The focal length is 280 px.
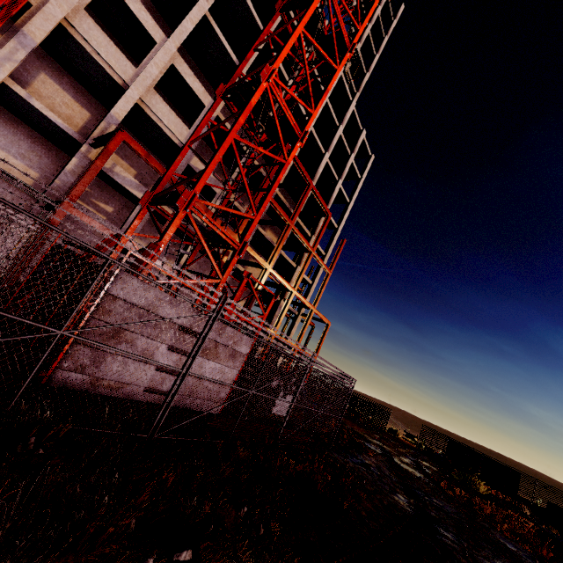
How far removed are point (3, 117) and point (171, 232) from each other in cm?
1596

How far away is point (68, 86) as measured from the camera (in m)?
16.7

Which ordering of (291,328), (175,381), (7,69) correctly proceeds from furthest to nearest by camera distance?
1. (291,328)
2. (7,69)
3. (175,381)

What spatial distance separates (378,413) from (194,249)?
1291 inches

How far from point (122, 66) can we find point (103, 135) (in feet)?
15.6

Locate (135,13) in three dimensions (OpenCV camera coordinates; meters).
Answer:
(-7.91, -14.47, 15.21)

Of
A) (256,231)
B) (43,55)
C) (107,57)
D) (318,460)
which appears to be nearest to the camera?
(318,460)

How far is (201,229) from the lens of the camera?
9695 mm

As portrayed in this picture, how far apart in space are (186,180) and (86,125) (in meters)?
14.8

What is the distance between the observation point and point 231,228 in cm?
2777

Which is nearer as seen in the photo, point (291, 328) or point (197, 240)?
point (197, 240)

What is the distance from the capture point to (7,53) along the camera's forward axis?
471 inches

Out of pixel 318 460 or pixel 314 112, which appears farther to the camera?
pixel 314 112

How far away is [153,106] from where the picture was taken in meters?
16.8

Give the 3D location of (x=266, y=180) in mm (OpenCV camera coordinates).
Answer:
(-1049, -6866, 19188)

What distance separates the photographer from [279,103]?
9.57m

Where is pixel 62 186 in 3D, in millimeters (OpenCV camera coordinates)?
(-11005, -4805, 14172)

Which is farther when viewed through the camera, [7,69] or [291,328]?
[291,328]

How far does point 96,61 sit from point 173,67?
4450 mm

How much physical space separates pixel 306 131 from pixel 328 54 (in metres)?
5.00

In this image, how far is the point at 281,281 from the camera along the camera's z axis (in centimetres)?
2238

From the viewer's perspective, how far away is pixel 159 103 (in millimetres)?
16969

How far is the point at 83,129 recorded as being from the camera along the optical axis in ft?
57.9
